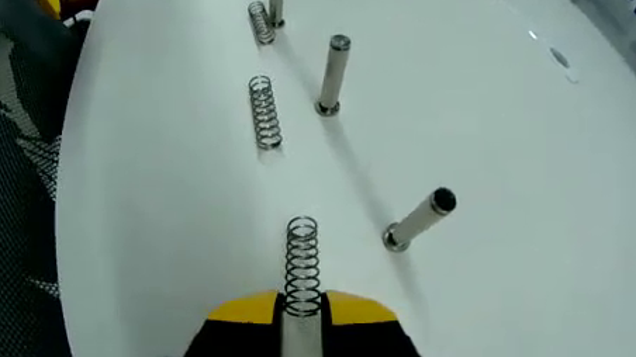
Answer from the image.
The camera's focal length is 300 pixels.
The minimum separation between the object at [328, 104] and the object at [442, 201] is 83 millimeters.
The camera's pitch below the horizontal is 63 degrees.
